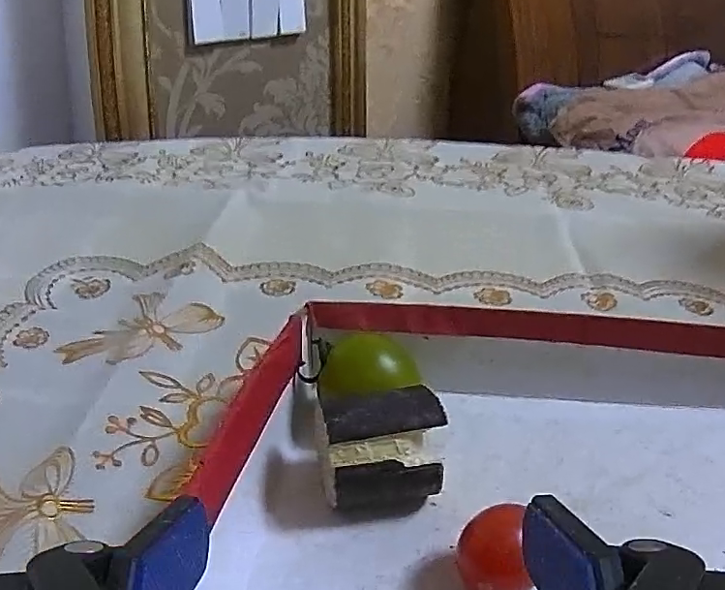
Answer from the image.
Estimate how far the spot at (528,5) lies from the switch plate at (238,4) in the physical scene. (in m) About 0.518 m, straight-line.
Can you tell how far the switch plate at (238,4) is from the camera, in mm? Roughly 889 mm.
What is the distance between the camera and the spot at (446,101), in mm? Depth: 1251 mm.
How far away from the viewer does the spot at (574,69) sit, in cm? Its depth is about 124.1 cm.
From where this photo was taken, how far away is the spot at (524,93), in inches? Close to 44.3 in.
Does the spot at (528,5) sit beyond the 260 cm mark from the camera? no
